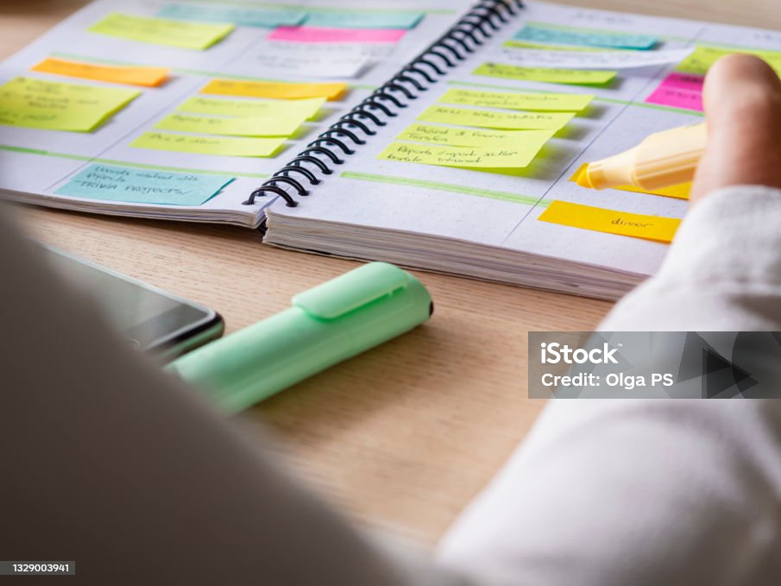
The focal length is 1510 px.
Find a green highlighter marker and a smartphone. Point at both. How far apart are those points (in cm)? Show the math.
Green highlighter marker: pixel (307, 336), depth ≈ 48.9 cm
Smartphone: pixel (141, 307), depth ≈ 50.6 cm
Gap in the image plane ≈ 5.8 cm
Depth gap = 50.6 − 48.9 = 1.7 cm
Distance = √(gap in the image plane² + depth gap²) = √(5.8² + 1.7²) = 6.0 cm
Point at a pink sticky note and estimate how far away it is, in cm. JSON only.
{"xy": [692, 92], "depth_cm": 64.4}
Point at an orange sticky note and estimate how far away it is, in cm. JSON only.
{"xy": [612, 221], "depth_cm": 54.8}
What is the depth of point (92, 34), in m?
0.760
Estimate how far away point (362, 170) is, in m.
0.598
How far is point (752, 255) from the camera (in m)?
0.414
